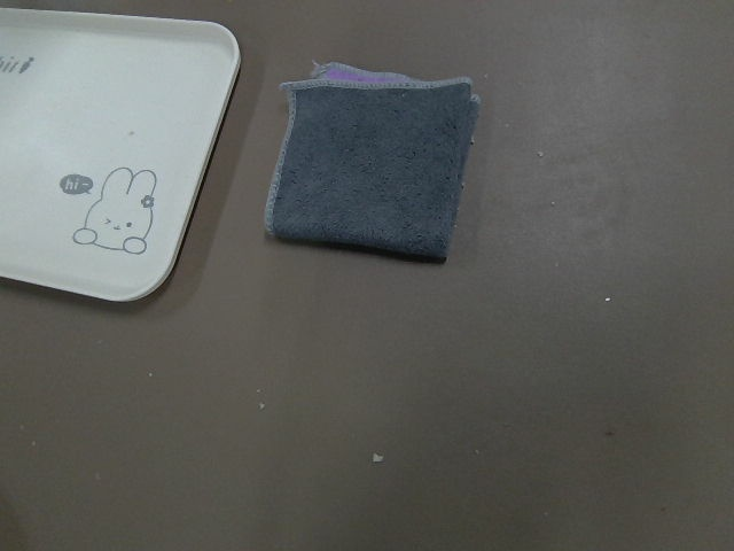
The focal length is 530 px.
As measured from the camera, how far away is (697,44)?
1.129ft

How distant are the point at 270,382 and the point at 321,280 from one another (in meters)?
0.071

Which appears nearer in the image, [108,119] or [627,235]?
[627,235]

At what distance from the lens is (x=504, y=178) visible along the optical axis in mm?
341

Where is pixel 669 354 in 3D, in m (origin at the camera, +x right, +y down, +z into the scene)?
(0.167, 0.045, 0.295)

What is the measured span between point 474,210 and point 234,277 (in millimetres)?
163

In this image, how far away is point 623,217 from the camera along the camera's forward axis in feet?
1.051

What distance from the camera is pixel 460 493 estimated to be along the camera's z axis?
292 millimetres

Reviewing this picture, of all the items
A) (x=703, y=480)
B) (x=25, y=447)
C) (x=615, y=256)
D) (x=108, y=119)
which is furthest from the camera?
(x=108, y=119)

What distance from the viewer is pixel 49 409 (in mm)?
348

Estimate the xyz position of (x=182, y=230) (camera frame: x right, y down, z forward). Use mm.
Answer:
(-126, -30, 359)

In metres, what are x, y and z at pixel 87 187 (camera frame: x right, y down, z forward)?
(-0.207, -0.064, 0.391)

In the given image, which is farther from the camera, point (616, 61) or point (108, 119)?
point (108, 119)

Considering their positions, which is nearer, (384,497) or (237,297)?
(384,497)

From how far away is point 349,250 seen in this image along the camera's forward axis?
344 mm

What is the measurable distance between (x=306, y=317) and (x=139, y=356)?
0.115 m

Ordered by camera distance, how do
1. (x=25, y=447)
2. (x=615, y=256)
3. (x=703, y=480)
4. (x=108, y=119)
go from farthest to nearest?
(x=108, y=119), (x=25, y=447), (x=615, y=256), (x=703, y=480)

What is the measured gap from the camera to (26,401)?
35.3 centimetres

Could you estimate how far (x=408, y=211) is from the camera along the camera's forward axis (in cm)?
33.4

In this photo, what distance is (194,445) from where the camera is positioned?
325 mm

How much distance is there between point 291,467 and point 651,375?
0.691 ft

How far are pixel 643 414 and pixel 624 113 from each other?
0.187m
